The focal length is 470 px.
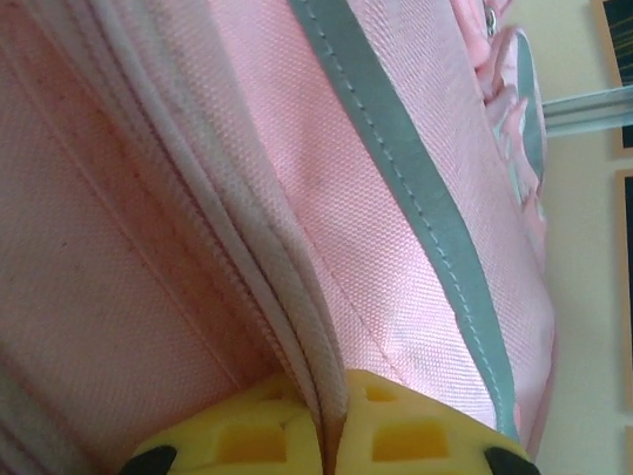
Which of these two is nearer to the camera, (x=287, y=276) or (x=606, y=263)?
(x=287, y=276)

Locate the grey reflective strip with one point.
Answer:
(410, 180)

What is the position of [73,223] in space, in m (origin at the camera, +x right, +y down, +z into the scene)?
(-0.037, -0.002, 0.069)

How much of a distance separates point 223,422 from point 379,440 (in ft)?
0.078

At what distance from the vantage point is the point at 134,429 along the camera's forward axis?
0.080 m

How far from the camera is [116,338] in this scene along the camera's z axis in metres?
0.075

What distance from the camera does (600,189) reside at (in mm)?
677

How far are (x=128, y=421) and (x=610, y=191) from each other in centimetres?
75.4

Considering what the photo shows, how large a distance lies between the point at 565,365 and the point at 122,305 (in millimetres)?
723

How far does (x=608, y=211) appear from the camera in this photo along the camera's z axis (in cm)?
66.6

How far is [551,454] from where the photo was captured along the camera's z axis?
0.650 metres

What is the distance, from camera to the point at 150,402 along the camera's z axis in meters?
0.079

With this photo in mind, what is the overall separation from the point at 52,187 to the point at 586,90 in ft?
2.497

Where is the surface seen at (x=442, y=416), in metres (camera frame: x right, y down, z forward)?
(0.020, 0.028, 0.073)

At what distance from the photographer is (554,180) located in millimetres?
712

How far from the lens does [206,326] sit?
0.254 feet

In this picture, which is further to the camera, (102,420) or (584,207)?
(584,207)
